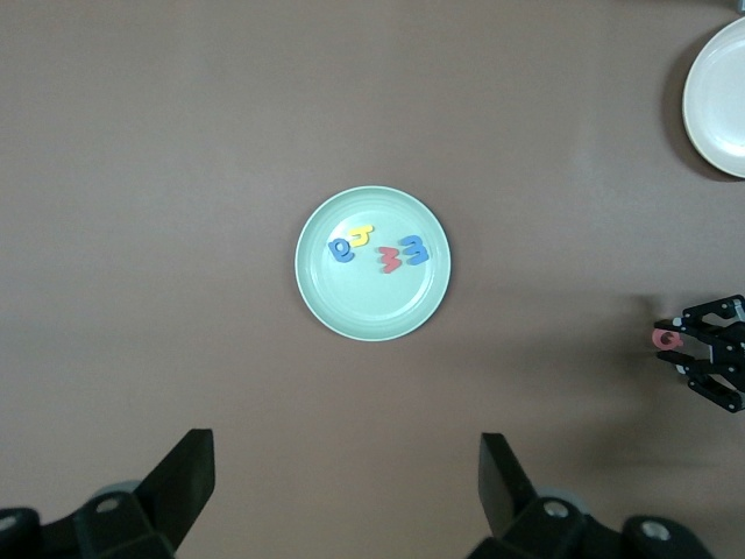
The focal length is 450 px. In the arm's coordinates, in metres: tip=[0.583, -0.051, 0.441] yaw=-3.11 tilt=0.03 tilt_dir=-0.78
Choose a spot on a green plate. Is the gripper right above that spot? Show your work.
Green plate: pixel (370, 294)
Where the gripper would land: (375, 309)
Gap right in the image ≈ -0.005 m
Gap up in the image ≈ 0.020 m
Image right, in the arm's axes = (cos(yaw), sin(yaw)) = (cos(-3.11), sin(-3.11)) = (-1.000, -0.032)
Image up, in the arm's axes = (-sin(yaw), cos(yaw)) = (0.032, -1.000)
Move = gap right · image right + gap up · image up = -0.005 · (-1.000, -0.032) + 0.020 · (0.032, -1.000) = (0.006, -0.020) m
Goal = tip + move = (0.583, -0.051) + (0.006, -0.020) = (0.589, -0.071) m
Distance to move = √(0.006² + (-0.020)²) = 0.021 m
Lined up (within 0.02 m)? 0.021 ≥ 0.02, so no
